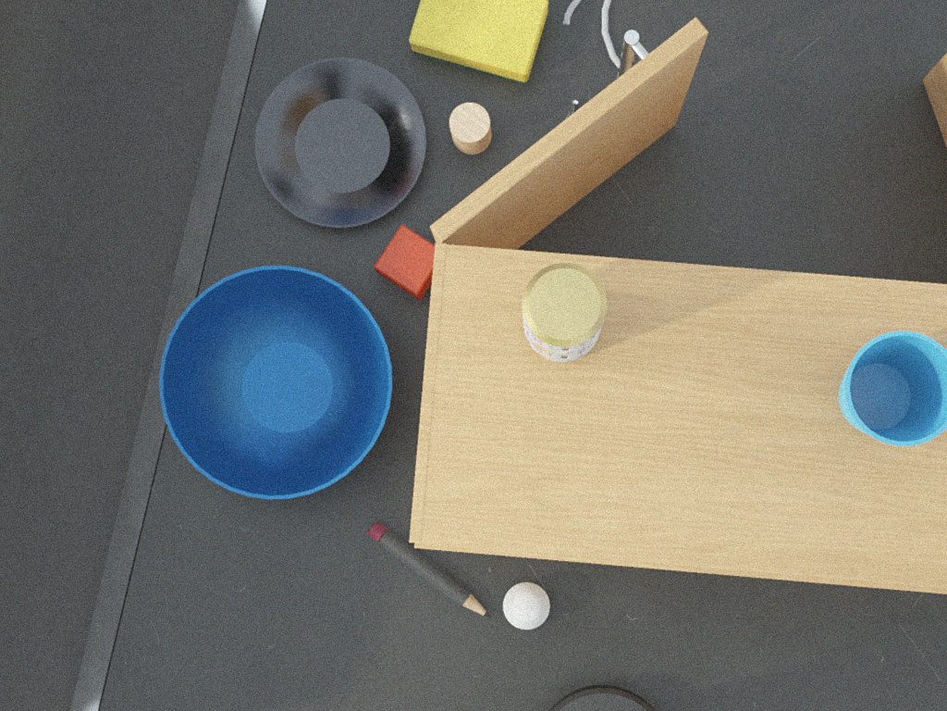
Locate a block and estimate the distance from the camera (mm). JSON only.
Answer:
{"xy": [408, 262], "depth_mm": 1569}

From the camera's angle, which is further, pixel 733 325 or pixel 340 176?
pixel 340 176

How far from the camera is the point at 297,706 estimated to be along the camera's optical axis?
62.48 inches

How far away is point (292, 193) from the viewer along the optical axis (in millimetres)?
1608

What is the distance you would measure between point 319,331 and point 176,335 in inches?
5.11

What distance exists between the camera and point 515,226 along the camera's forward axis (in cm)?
147.4

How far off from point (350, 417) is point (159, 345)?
0.903 metres

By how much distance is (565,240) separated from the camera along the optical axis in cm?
161.0

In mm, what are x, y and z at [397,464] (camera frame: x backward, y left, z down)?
(-1600, 66, 95)

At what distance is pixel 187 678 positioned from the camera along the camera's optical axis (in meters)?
1.592

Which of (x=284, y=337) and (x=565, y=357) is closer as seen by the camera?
(x=565, y=357)

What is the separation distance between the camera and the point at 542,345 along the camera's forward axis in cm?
118.5

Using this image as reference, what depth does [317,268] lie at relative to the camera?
1616 mm

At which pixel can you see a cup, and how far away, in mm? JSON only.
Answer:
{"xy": [897, 389], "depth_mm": 1263}

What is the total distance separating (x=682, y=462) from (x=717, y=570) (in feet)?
0.255

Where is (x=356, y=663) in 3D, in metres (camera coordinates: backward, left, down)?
(-1.588, 0.101, 0.266)

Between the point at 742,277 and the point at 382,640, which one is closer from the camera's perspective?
the point at 742,277

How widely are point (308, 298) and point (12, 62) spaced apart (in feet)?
1.122

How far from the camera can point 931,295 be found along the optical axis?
1.271 meters
